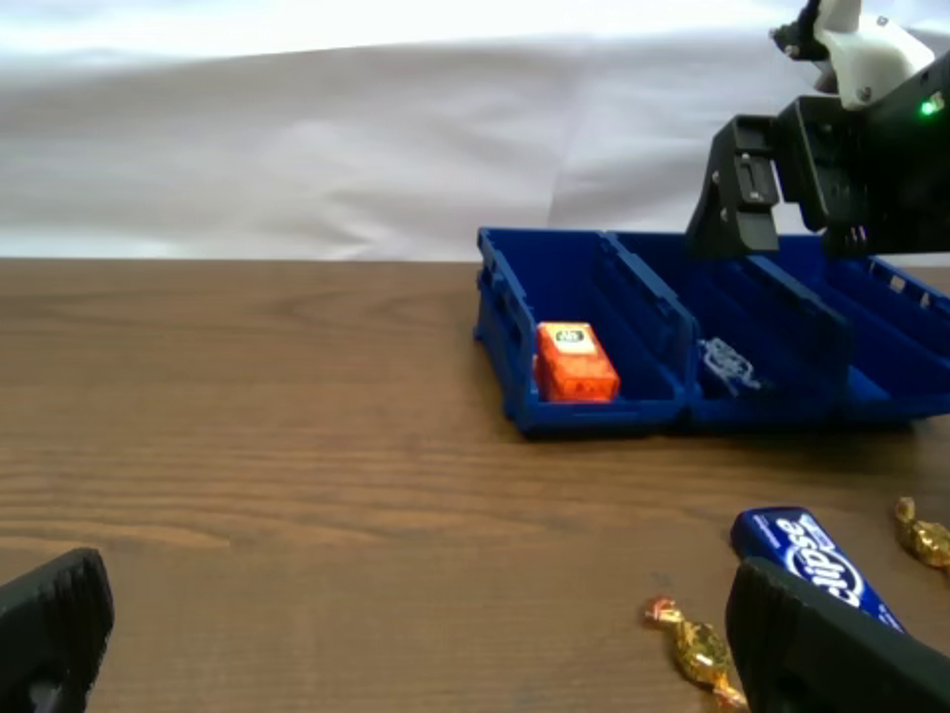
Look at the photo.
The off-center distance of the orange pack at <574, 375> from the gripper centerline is 3.3 inches right.
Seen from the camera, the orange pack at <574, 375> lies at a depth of 15.3 inches.
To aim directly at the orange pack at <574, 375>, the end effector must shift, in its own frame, down.
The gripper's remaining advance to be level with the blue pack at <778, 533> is 7.1 inches.
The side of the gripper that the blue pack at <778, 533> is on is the right.
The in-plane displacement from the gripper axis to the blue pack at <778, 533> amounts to 6.7 inches right and 5.6 inches down.
